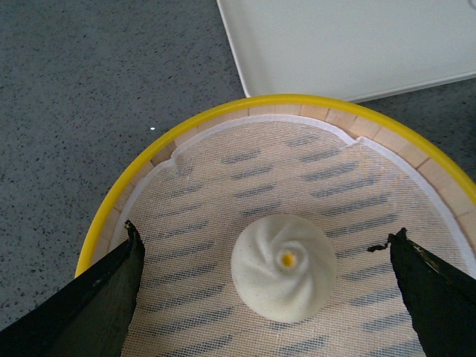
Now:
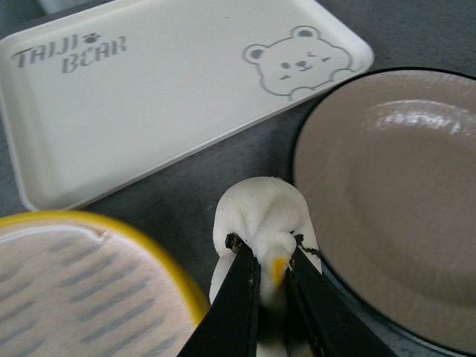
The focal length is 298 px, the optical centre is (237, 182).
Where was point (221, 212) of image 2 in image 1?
moved
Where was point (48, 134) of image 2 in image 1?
[251, 42]
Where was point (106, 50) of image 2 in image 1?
out of view
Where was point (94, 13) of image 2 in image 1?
out of view
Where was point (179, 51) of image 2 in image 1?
out of view
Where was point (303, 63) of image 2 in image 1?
out of view
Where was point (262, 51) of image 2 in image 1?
out of view
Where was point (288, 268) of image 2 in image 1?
moved
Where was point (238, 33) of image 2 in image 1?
out of view
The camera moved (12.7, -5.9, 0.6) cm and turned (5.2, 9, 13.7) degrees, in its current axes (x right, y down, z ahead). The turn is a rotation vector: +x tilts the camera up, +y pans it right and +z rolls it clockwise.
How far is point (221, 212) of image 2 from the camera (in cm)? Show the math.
Match in image 1: it moved, so can't triangulate
Depth by eye ≈ 10.3 cm
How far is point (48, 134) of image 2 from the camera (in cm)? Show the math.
Match in image 1: (251, 42)
Lens distortion: small
With the camera's turn undone = (251, 42) rotated by (-5.2, -9, -13.7) degrees = (175, 78)
Shift in x = 175 - 48 = 127 px
Pixels from centre = 175 - 237 = -62 px
Depth = (focal length × move right - pixels from centre × move ahead) / shift = (298 × 12.7 - (-62) × 0.6) / 127 = (3784.6 - (-37.2)) / 127 = 3821.8 / 127 = 30.1 cm
